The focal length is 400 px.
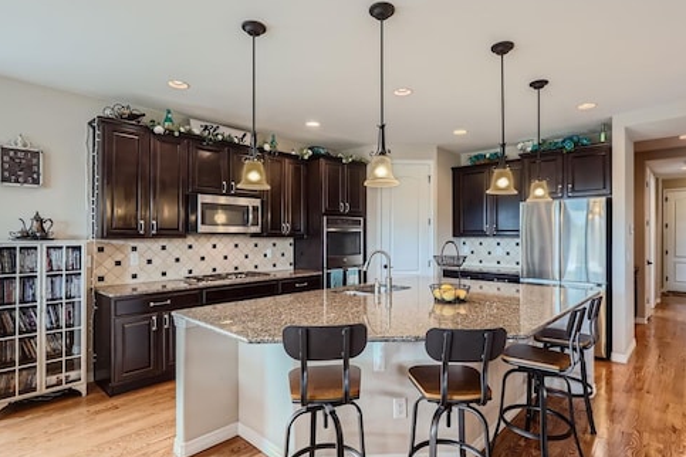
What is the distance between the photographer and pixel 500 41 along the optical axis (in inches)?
99.2

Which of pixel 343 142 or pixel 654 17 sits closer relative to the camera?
pixel 654 17

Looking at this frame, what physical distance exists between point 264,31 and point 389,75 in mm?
1068

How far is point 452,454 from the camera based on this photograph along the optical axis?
228 cm

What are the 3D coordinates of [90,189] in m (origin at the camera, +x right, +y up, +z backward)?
(-2.26, 0.35, -3.69)

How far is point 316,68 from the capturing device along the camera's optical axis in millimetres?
2999

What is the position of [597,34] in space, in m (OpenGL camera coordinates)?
(1.57, 1.19, -2.40)

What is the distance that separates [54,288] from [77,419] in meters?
1.03

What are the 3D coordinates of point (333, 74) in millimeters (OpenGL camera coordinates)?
(-69, 1191, -3098)

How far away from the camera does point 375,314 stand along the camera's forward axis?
233 cm

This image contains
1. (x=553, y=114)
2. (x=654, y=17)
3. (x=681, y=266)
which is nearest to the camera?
(x=654, y=17)

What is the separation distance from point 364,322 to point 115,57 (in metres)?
2.51

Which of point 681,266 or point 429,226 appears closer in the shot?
point 429,226

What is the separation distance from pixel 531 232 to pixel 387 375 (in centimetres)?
319

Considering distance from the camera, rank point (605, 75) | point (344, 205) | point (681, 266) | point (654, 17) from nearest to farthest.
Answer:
point (654, 17) → point (605, 75) → point (344, 205) → point (681, 266)

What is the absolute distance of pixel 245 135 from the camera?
14.7ft

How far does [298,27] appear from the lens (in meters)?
2.40

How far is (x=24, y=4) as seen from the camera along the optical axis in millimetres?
2226

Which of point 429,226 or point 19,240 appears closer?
point 19,240

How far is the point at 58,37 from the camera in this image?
259cm

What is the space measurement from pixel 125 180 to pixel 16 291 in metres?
1.16

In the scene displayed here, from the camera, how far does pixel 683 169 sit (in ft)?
22.5

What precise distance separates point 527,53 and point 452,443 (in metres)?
2.46
